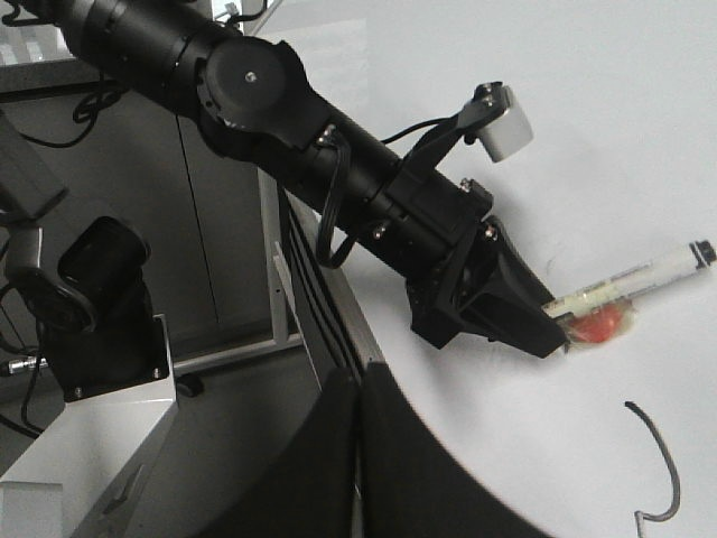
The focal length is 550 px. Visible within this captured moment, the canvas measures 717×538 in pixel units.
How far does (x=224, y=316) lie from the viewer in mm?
1401

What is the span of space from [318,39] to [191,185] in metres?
0.530

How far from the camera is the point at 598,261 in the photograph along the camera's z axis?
0.350 m

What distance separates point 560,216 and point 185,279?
3.495 feet

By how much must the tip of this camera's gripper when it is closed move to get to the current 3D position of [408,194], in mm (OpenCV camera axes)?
(24, -66, 179)

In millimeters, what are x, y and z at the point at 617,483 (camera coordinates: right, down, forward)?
(140, 124, 303)

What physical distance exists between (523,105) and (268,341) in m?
1.163

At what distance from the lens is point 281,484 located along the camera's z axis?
0.233 feet

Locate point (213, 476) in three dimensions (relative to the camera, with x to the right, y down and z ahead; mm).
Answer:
(-355, 521, 1311)

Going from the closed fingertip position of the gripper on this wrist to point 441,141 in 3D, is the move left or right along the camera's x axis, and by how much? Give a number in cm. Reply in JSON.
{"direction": "right", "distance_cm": 4.1}

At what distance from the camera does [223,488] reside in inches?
50.86

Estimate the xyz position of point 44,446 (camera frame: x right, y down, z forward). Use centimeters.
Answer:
(-28.5, 16.9, 49.4)

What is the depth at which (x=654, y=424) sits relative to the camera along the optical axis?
30.0 cm

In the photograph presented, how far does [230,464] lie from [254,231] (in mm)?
567

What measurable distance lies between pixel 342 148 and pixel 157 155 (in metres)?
0.855

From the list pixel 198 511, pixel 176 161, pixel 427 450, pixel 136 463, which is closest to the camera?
pixel 427 450

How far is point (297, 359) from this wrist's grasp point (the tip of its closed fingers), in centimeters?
139.0

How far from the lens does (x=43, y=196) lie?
1.345 ft

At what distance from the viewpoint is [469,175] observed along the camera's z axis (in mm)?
444

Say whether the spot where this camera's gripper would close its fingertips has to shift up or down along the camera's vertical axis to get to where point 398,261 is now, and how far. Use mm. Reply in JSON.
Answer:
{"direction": "up", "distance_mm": 29}

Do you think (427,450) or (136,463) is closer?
(427,450)

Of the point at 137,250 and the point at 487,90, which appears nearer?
the point at 487,90

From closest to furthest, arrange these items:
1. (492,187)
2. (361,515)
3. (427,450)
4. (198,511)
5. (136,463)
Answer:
1. (427,450)
2. (361,515)
3. (492,187)
4. (136,463)
5. (198,511)

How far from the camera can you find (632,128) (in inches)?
14.18

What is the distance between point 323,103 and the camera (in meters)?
0.289

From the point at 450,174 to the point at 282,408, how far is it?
3.535 feet

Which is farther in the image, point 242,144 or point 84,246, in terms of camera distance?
point 84,246
